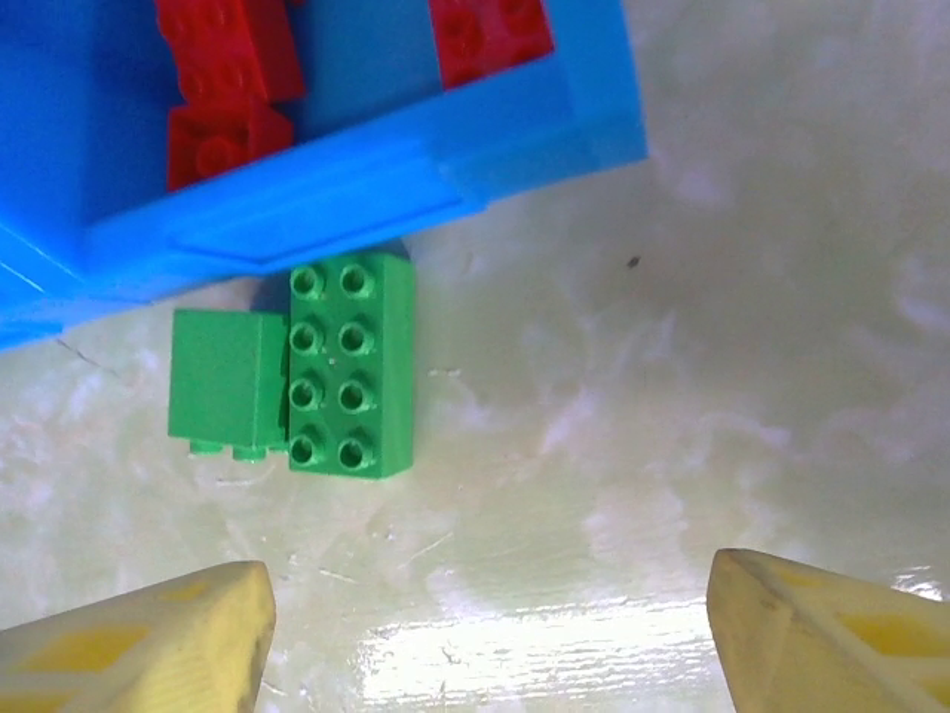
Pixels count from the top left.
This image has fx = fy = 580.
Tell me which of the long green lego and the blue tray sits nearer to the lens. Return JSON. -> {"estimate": "blue tray"}
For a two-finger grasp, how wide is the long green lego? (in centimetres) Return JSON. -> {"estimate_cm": 3.6}
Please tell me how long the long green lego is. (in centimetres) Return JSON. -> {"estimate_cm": 6.2}
